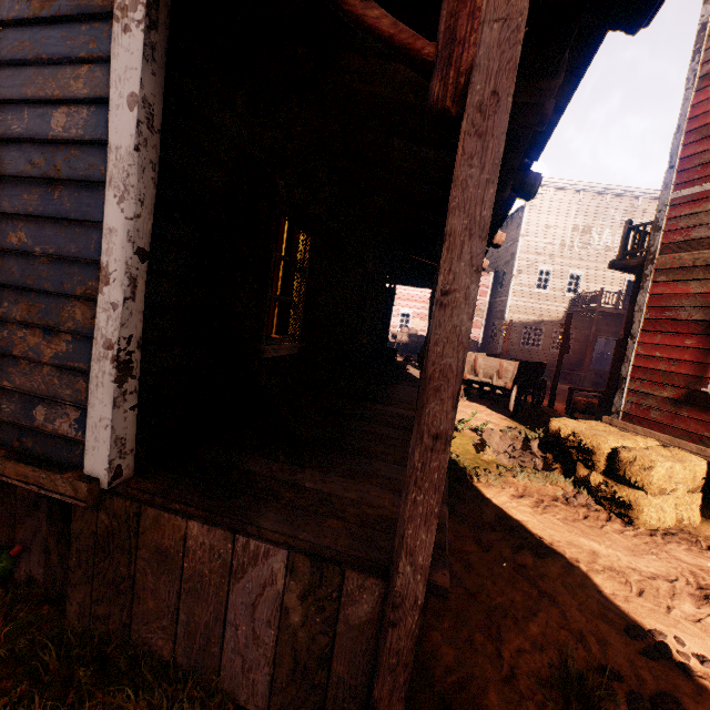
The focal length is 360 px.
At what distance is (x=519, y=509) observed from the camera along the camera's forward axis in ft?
15.5

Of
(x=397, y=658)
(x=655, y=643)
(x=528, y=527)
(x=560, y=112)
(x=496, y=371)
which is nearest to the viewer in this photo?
(x=397, y=658)

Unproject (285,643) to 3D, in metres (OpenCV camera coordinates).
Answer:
(-0.36, 1.51, 1.85)

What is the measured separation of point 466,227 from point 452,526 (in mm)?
3735

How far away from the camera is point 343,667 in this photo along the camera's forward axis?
178 centimetres

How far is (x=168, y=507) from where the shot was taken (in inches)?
80.0

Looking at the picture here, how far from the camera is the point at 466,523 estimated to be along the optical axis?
4.20m

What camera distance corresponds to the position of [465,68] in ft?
4.37

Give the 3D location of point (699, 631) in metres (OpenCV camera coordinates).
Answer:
(2.90, 2.33, 2.99)

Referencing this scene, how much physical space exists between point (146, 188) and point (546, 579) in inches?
178

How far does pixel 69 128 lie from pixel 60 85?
0.24 meters

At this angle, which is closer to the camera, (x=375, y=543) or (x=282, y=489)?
(x=375, y=543)

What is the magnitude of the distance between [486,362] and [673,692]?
28.0 feet

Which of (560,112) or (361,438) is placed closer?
(560,112)

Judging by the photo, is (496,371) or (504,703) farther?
(496,371)

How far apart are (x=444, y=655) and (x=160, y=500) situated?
2167 mm

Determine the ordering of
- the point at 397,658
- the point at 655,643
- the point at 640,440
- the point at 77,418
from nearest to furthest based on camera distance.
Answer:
the point at 397,658, the point at 77,418, the point at 655,643, the point at 640,440

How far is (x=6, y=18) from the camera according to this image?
204 cm

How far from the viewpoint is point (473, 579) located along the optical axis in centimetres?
325

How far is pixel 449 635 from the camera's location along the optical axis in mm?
2611

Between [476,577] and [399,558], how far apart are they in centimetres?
229

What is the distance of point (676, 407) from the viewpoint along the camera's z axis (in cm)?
569

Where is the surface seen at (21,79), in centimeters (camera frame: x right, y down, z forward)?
(-193, -159, 205)
